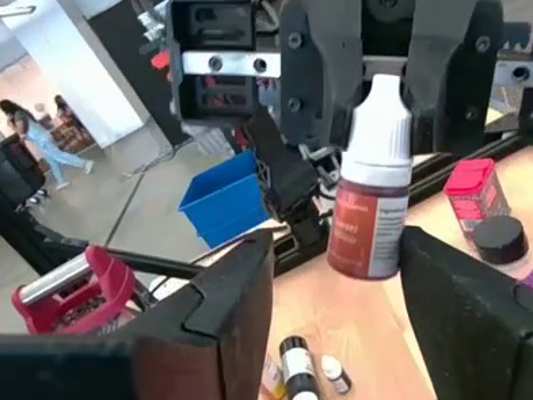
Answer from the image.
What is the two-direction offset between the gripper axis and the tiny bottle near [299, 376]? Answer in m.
0.002 metres to the left, then 0.316 metres down
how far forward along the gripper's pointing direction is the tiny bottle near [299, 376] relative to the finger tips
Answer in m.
0.266 metres
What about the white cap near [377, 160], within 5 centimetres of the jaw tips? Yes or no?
yes
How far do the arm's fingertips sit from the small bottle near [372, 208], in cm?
1.5 centimetres
